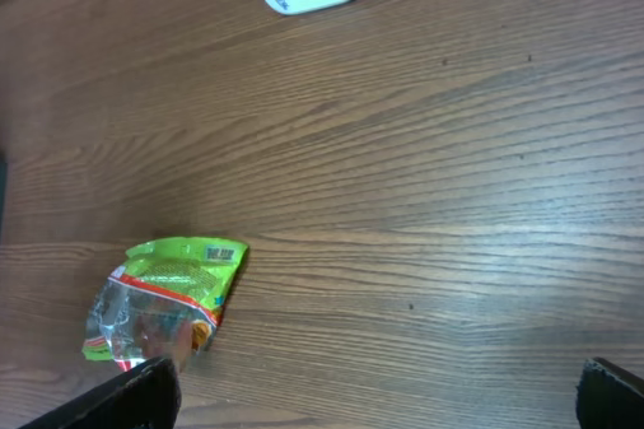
The left/right displacement of the green packet located at (157, 311) relative to the tool tip is 20.2 cm to the left.
Measured along the approach axis, the fingertips are short of the green packet located at (157, 311) by 23.7 cm.
